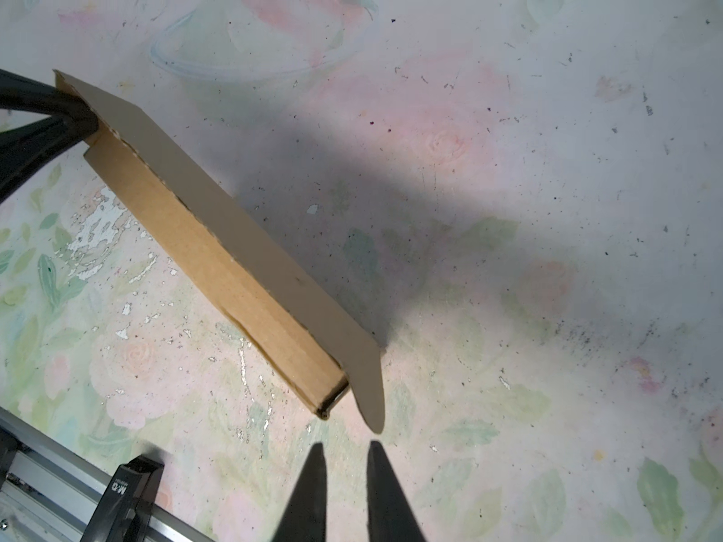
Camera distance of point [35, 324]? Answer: about 321 mm
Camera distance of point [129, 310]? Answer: about 312 mm
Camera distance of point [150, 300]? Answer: about 311 mm
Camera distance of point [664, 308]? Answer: about 263 mm
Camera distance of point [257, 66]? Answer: about 349 mm
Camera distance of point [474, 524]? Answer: about 247 mm
